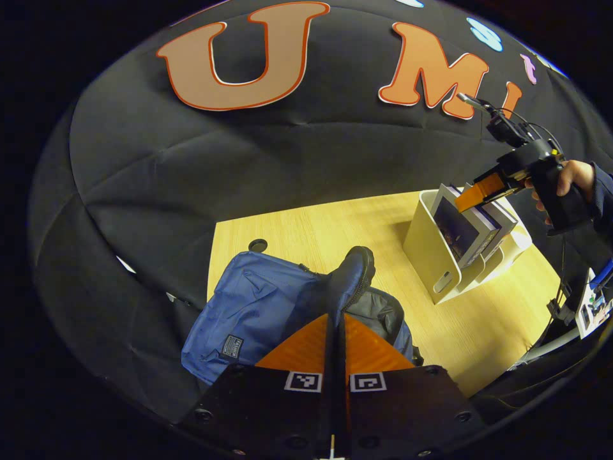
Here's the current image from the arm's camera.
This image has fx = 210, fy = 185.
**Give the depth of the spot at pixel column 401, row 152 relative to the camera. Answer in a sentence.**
I'd estimate 527mm.

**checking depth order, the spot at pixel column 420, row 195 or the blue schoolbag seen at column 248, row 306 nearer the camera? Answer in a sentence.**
I'd say the blue schoolbag seen at column 248, row 306.

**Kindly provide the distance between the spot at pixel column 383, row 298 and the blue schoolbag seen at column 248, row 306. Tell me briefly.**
Roughly 255mm.

